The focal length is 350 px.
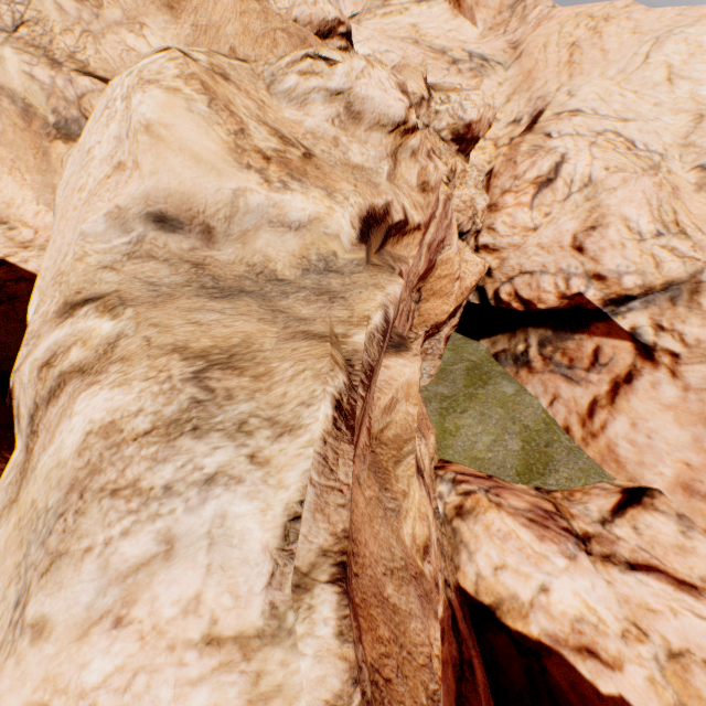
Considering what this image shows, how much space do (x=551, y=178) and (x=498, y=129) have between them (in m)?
7.29

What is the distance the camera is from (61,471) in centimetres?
190

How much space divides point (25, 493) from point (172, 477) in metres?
1.37

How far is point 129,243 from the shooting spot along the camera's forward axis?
4004mm

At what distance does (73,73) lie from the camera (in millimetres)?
10258

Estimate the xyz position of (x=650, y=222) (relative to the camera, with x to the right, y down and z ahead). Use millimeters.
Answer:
(9580, -4212, 11375)

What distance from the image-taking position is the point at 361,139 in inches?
239

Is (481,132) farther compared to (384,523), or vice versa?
(481,132)

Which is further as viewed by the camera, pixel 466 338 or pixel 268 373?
pixel 466 338

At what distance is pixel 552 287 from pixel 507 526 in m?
8.60

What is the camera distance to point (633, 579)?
902 centimetres

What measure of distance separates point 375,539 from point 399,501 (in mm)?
1072

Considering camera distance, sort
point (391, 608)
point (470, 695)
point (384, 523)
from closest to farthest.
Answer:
point (391, 608) < point (384, 523) < point (470, 695)

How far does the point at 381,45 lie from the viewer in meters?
19.1

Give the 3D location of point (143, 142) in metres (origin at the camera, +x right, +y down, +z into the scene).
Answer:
(-2.34, -2.35, 3.94)

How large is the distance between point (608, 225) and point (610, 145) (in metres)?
3.74

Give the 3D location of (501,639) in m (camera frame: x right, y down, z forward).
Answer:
(3.24, 6.26, 7.71)

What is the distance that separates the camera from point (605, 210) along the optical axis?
39.4ft

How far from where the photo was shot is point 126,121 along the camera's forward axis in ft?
13.6

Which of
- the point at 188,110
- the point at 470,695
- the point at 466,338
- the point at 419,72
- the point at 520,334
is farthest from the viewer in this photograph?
the point at 466,338

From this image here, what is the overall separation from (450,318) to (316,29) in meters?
13.8

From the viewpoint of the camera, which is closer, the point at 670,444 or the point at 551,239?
the point at 670,444

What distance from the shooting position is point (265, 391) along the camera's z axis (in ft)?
6.62
